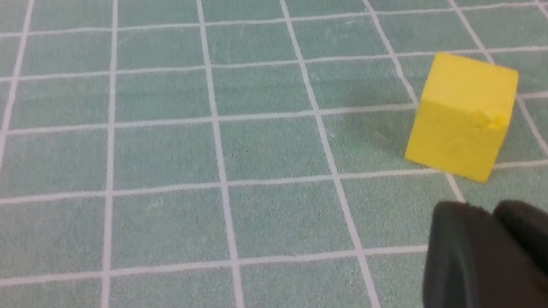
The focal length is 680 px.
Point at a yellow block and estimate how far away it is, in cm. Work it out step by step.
Position in the image: (462, 115)
Edge pixels: (447, 172), (480, 60)
Size in the image = sqrt((480 - 447)**2 + (172 - 60)**2) = 117 px
Physical size ~ 4.9 cm
Depth = focal length * physical size / size in the image = 680 * 4.9 / 117 = 28.5 cm
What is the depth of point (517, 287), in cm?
8.1
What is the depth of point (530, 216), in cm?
10.2
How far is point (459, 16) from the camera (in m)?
0.38
